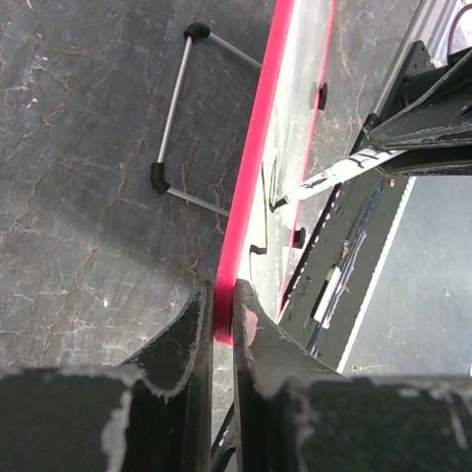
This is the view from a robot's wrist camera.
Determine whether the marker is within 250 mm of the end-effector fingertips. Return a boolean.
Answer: True
